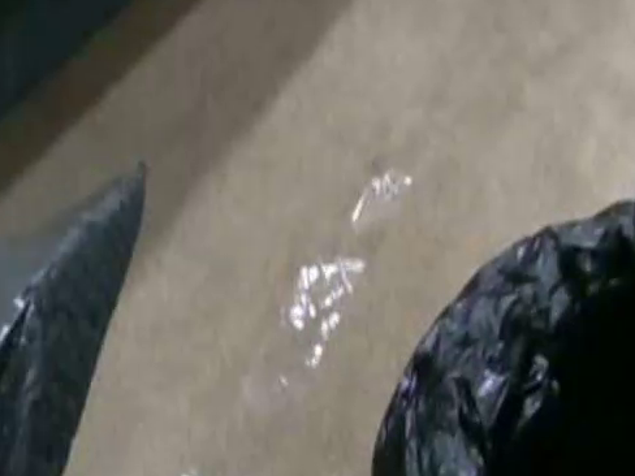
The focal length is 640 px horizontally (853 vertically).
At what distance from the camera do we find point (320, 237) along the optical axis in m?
0.636

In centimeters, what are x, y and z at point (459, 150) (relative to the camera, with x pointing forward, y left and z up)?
(72.6, -16.5, 7.7)

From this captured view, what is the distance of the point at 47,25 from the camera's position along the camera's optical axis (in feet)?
1.310

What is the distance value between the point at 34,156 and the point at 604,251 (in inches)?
21.61

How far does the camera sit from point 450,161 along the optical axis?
2.352 feet

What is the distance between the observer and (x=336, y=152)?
0.699 m

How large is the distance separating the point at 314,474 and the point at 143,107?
1.172ft

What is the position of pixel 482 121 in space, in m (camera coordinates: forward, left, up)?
(0.758, -0.199, 0.106)

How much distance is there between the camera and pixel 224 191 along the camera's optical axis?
0.651m

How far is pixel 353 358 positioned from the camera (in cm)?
57.4

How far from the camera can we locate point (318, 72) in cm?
75.9

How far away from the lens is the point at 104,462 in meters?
0.500

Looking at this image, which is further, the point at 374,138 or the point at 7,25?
the point at 374,138

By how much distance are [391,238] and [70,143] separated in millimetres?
335

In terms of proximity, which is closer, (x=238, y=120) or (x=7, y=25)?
(x=7, y=25)

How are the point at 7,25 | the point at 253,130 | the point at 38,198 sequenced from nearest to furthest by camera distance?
the point at 7,25 < the point at 38,198 < the point at 253,130

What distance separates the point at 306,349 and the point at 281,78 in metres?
0.278

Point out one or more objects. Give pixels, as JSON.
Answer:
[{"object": "trash bin", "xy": [549, 425]}]
